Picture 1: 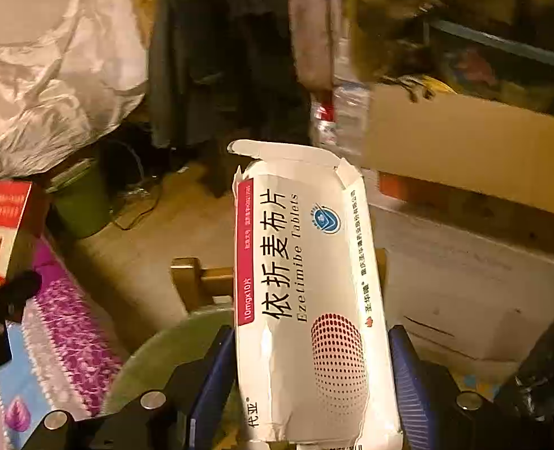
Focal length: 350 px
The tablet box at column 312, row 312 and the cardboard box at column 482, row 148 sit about 0.424 metres from each other.
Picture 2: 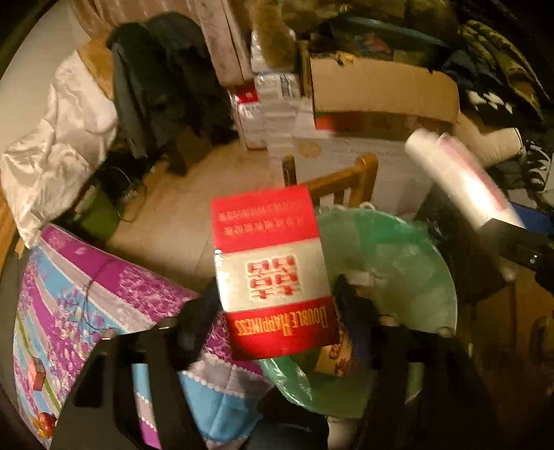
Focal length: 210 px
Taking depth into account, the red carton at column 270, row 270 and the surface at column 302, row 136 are 0.546 metres apart.
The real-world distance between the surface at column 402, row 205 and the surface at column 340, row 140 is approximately 0.376 metres.
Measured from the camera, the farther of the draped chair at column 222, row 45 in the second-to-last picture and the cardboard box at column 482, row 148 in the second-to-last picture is the draped chair.
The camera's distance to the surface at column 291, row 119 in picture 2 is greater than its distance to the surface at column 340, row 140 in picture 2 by 0.258 metres.
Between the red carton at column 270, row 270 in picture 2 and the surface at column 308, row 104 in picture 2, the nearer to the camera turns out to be the red carton at column 270, row 270 in picture 2.
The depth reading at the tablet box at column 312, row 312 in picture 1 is 0.109 metres.
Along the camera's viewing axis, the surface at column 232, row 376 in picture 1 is 0.100 metres out.
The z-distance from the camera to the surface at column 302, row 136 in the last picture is 0.565 metres.
